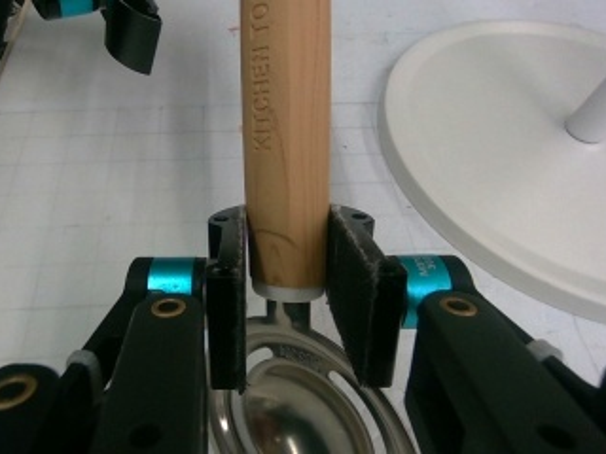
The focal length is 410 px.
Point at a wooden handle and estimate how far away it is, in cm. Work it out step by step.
Location: (285, 23)
Edges: (245, 151), (328, 151)
Size in the image = 328 − 245 = 83 px
Real size ≈ 1.8 cm
Depth = focal length × real size ÷ size in the image = 410 × 1.8 ÷ 83 = 8.9 cm
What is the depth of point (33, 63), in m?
0.255
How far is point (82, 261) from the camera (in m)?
0.178
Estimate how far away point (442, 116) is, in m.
0.219
